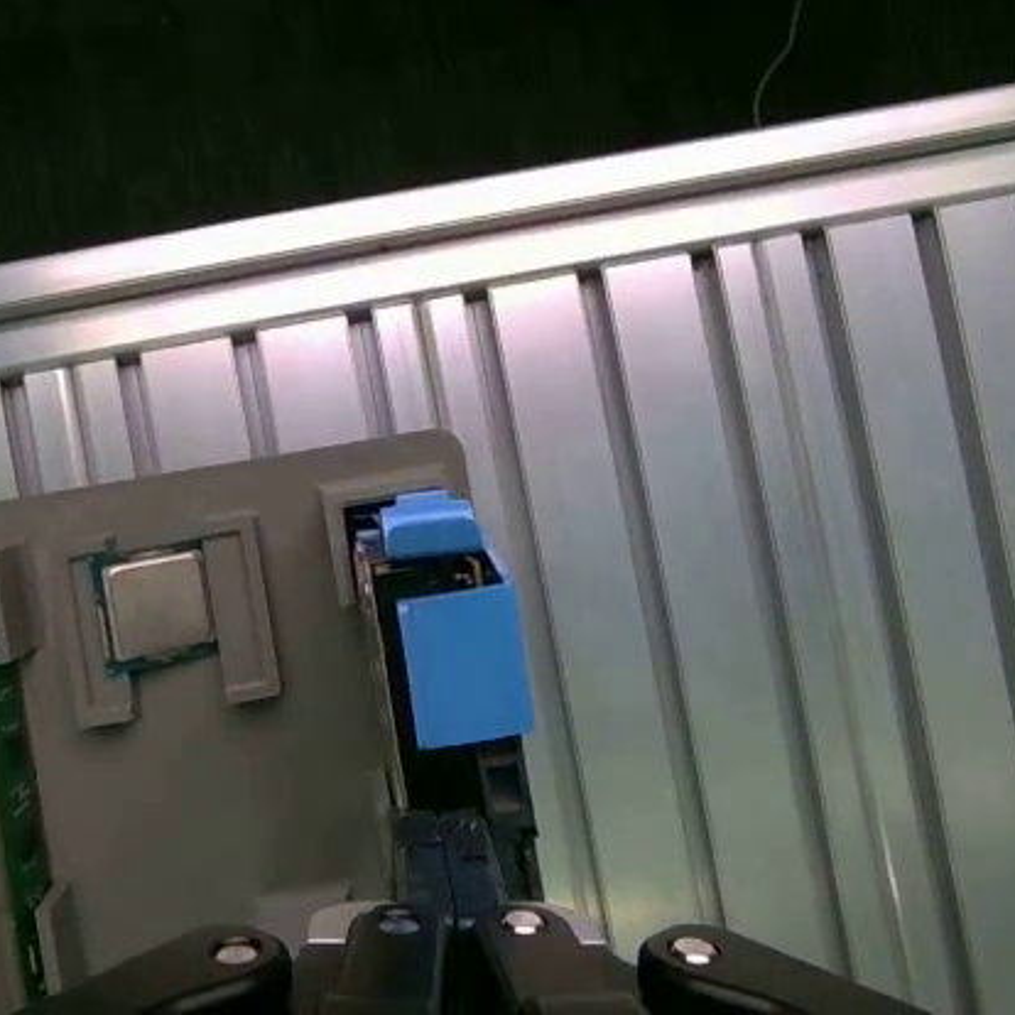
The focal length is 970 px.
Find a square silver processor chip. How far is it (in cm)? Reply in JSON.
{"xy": [158, 599], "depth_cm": 30.6}
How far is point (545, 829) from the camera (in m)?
0.323
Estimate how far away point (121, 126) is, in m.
1.126
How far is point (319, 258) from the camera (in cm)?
33.2
